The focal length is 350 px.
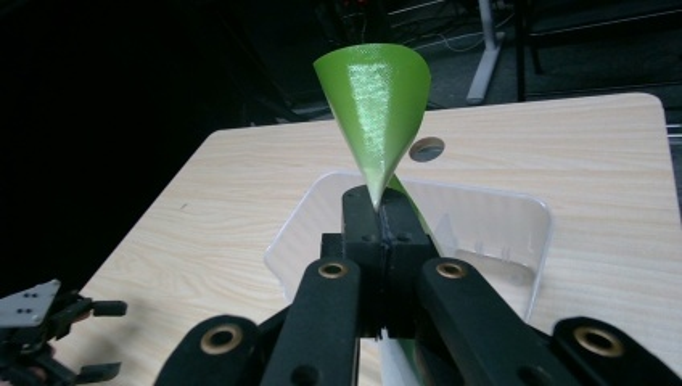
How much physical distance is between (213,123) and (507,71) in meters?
1.330

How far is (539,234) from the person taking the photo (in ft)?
0.911

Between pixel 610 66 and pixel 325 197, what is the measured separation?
142.6 cm

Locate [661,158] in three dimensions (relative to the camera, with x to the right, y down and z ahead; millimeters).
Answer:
(316, -34, 341)

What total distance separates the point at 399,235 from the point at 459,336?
0.028 m

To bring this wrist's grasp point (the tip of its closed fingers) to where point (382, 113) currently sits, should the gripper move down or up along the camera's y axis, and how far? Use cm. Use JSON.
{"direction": "up", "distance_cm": 2.8}

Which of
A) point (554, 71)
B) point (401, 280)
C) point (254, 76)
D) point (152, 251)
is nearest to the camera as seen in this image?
point (401, 280)

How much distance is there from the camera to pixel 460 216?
0.329 metres

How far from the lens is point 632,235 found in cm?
30.6

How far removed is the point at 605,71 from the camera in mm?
1278

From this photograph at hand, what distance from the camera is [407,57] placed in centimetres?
9.5

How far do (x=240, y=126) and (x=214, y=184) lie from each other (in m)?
1.153

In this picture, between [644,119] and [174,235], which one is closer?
[644,119]

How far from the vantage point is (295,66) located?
1757mm

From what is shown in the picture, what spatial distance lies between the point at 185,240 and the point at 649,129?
2.108 ft

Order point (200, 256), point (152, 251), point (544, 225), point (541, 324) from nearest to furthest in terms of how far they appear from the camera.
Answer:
point (544, 225), point (541, 324), point (200, 256), point (152, 251)

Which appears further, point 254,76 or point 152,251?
point 254,76

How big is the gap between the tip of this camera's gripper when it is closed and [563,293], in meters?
0.275

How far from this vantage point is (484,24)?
1.472 m

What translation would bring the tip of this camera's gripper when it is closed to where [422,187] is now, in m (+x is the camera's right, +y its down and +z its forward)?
(0.068, -0.012, 0.216)

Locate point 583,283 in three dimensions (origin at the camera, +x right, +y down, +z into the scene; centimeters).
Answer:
(20.8, 7.8, 29.8)

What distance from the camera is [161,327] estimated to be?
1.568ft

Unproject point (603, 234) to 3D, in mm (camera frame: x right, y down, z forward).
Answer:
(241, 38, 317)

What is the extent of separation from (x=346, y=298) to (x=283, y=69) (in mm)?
1842

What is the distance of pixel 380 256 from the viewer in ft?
0.263

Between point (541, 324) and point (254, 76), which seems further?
point (254, 76)

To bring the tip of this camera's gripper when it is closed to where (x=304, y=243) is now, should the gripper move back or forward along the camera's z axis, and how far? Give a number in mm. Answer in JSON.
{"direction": "forward", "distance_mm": 273}
